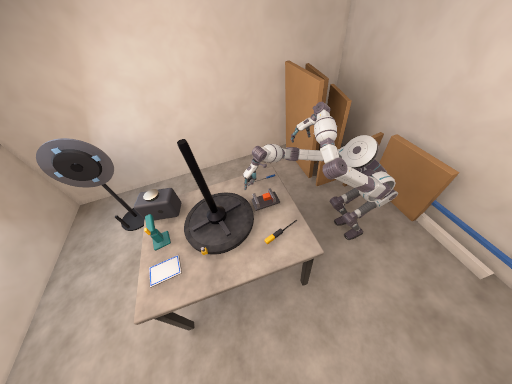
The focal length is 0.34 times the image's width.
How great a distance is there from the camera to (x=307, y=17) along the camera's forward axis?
91.44 inches

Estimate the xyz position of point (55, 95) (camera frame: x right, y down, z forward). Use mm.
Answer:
(-2211, -1064, 2119)

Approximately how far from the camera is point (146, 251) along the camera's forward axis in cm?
149.8

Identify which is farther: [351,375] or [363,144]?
[351,375]

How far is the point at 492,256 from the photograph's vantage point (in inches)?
69.44

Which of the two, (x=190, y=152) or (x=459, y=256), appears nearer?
(x=190, y=152)

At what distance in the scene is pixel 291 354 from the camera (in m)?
1.596

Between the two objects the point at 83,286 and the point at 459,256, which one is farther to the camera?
the point at 83,286

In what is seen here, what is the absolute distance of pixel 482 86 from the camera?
1.485 metres

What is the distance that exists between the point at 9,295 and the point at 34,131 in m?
1.799

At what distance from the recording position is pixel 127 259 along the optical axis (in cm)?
237.2

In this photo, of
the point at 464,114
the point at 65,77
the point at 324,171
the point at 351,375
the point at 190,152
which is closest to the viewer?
the point at 190,152

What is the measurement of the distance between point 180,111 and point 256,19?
1.418 meters

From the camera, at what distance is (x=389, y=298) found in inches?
69.65

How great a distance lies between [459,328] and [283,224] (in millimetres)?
1690

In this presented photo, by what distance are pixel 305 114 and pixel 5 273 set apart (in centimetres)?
364.5

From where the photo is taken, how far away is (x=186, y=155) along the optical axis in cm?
105.5

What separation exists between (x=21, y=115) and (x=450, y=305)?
4.724 metres

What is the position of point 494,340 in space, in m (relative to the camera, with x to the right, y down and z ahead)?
(1.865, 1.161, 1.502)

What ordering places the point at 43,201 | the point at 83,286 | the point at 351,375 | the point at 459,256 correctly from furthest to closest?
the point at 43,201 → the point at 83,286 → the point at 459,256 → the point at 351,375

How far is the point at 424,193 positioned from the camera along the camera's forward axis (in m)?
1.981

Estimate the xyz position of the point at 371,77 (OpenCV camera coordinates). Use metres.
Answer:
(1.443, -1.431, 2.400)

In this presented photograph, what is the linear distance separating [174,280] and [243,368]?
0.989m
